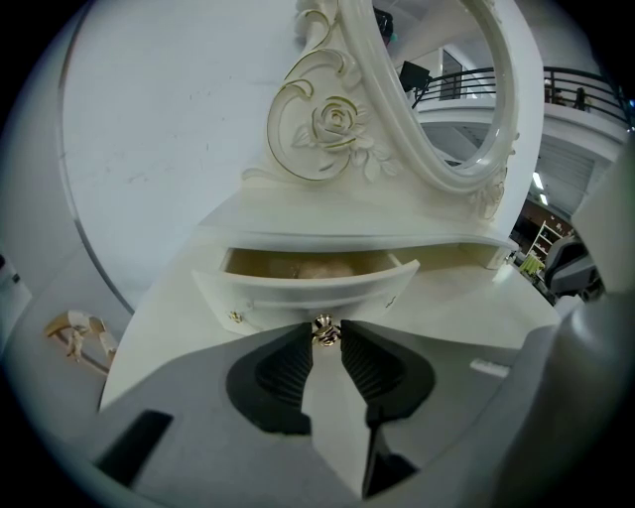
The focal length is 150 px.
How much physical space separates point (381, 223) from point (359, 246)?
55mm

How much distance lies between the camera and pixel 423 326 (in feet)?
0.524

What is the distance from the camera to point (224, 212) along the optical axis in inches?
4.89

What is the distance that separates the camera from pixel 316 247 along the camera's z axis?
0.357 feet

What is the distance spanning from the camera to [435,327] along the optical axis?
159 millimetres

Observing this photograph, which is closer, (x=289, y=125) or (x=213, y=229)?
(x=213, y=229)

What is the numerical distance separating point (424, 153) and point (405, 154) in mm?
36

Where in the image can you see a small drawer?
(309, 291)

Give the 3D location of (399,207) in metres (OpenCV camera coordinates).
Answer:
(0.144, -0.083, 0.245)

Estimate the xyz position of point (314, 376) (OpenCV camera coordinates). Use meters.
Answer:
(-0.005, 0.109, 0.111)

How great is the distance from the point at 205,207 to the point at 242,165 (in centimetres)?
10.6

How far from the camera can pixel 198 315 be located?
5.39 inches

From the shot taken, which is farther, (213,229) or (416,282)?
(416,282)

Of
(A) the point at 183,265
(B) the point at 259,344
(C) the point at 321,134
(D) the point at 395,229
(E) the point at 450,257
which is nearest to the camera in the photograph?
(B) the point at 259,344

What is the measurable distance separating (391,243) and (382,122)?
0.186 metres

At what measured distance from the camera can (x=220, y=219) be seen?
0.363 ft

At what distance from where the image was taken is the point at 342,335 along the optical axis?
104mm

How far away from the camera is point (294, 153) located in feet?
0.572
